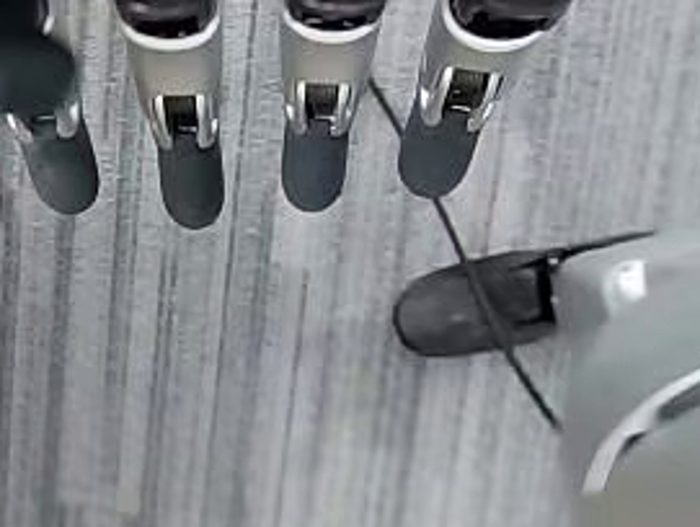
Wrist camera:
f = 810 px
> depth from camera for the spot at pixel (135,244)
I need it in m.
0.648m.
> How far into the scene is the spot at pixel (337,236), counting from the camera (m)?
0.641m.
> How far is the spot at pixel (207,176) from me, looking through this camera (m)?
0.191m.
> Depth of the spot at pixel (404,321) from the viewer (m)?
0.620m.
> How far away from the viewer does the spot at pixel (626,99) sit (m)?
0.636m.
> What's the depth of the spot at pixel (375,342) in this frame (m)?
0.637m.
